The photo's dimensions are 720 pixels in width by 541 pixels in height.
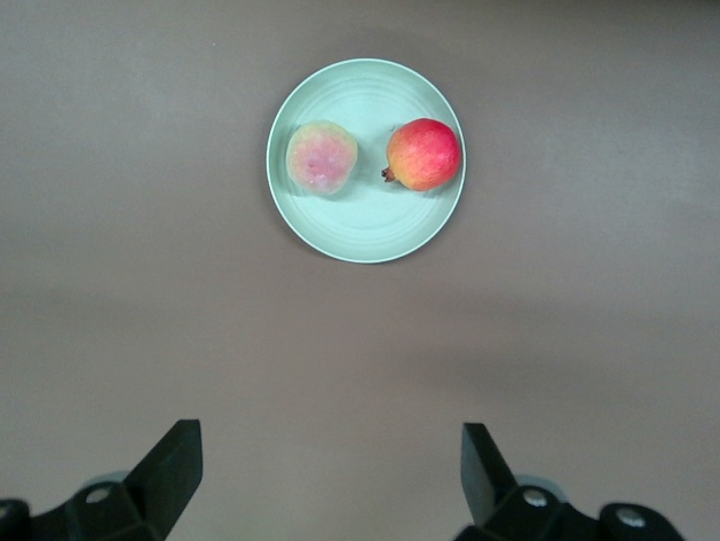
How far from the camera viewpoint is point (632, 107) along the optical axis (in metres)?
0.518

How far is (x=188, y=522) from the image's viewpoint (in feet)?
2.021

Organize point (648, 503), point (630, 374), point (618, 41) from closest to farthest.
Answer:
point (618, 41) < point (630, 374) < point (648, 503)

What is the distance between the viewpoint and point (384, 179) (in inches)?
20.68

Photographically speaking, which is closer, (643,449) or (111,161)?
(111,161)

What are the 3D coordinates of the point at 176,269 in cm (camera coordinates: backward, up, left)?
(-54.5, 0.1, 22.5)

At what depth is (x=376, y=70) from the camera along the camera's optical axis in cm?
48.9

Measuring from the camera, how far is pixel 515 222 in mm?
542

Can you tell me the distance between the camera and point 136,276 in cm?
54.6

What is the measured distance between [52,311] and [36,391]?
11.3cm

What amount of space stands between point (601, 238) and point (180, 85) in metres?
0.537

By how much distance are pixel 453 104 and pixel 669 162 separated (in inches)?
10.84

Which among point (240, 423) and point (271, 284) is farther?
point (240, 423)

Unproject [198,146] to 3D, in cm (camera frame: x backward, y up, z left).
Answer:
(-51.7, 14.5, 18.8)

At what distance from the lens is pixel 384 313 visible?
0.561 metres

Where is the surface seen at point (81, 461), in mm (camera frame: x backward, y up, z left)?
(-594, -257, 375)

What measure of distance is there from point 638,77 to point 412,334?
40.6cm

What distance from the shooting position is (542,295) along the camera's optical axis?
22.09 inches

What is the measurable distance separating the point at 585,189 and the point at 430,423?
14.10 inches

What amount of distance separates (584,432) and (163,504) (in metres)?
0.621

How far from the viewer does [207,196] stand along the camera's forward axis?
52.9 centimetres

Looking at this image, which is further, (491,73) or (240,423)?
(240,423)

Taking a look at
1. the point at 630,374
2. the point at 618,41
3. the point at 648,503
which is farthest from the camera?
the point at 648,503
